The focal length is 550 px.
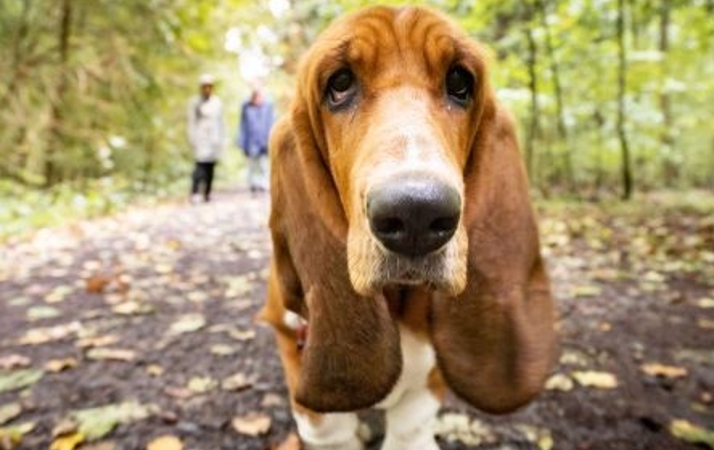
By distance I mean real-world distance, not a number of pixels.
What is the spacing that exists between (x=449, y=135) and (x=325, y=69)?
339 mm

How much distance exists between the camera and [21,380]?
2346 millimetres

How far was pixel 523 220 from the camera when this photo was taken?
1.57 m

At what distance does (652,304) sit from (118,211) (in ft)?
22.9

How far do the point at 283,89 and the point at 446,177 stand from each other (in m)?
13.6

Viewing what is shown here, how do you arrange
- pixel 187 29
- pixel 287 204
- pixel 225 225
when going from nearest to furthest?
pixel 287 204 → pixel 225 225 → pixel 187 29

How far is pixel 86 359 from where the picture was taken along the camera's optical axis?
8.55 ft

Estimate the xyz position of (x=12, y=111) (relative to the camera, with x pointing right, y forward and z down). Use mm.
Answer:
(-5012, 7543, -1650)

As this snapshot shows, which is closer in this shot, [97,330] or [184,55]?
[97,330]

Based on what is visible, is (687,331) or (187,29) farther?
(187,29)

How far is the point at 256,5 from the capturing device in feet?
35.9

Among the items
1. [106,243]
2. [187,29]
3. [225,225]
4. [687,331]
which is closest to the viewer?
[687,331]

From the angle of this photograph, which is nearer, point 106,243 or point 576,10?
point 106,243

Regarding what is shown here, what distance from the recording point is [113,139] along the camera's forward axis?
8.67 meters

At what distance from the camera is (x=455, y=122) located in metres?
1.35

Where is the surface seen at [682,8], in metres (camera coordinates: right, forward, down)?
(3.52, 6.45, -2.35)

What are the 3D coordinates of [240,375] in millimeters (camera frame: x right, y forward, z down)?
(-550, 2487, 706)

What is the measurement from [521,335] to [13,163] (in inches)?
339

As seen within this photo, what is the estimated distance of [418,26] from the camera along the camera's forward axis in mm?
1366

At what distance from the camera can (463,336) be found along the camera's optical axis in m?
1.47

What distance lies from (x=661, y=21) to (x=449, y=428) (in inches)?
394

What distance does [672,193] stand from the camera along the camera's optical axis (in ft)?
37.7

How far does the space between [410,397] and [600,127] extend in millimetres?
9391
